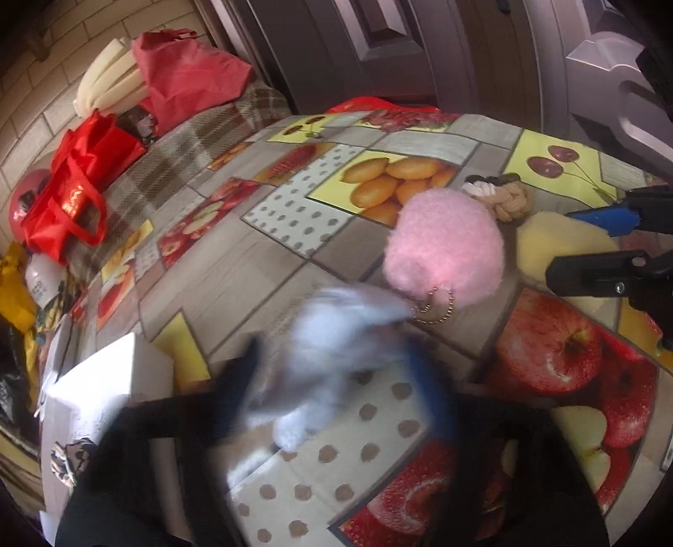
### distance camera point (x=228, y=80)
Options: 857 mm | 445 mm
445 mm

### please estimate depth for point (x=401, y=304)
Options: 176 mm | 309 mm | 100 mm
100 mm

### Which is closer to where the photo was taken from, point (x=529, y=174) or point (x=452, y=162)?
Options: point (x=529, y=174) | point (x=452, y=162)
point (x=529, y=174)

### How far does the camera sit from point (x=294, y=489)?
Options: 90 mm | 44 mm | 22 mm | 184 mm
90 mm

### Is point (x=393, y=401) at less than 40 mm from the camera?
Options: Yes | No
No

